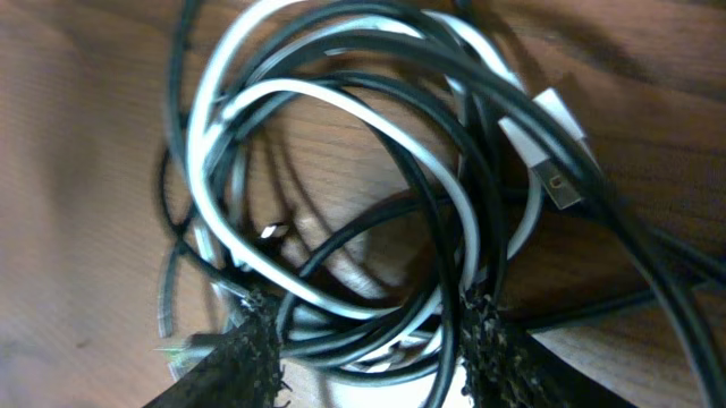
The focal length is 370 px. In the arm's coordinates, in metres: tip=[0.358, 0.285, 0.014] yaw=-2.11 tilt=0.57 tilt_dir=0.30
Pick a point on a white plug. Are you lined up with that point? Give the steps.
White plug: pixel (524, 141)
Where the gripper would land: (382, 317)
Error right in the picture ≈ 0.037 m
Error up in the picture ≈ 0.050 m
Picture right, in the arm's axes = (cos(yaw), sin(yaw)) = (cos(-2.11), sin(-2.11)) = (-0.513, -0.858)
Picture up, in the arm's axes = (-sin(yaw), cos(yaw)) = (0.858, -0.513)
Move = error right × picture right + error up × picture up = 0.037 × (-0.513, -0.858) + 0.050 × (0.858, -0.513) = (0.024, -0.057) m
Target = tip + move = (0.358, 0.285) + (0.024, -0.057) = (0.382, 0.228) m
Length of the move = √(0.024² + (-0.057)²) = 0.062 m
Lined up (within 0.02 m)? 0.062 ≥ 0.02, so no
